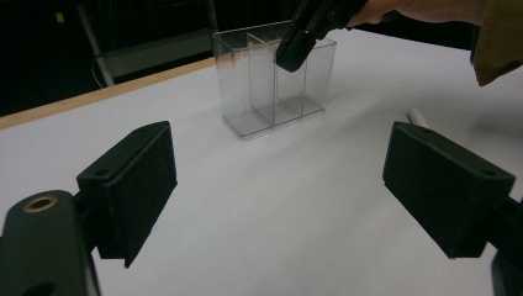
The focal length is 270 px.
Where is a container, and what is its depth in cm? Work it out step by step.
Pixel: (269, 95)
Edge pixels: (219, 86), (330, 67)
Apparent size = sqrt((330 - 219)^2 + (86 - 67)^2) = 113 px
True size ≈ 13.7 cm
Distance from the camera = focal length * true size / apparent size = 270 * 13.7 / 113 = 32.7 cm
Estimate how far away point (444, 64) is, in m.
0.481
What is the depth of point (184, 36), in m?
1.799
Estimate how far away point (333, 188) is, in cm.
25.0
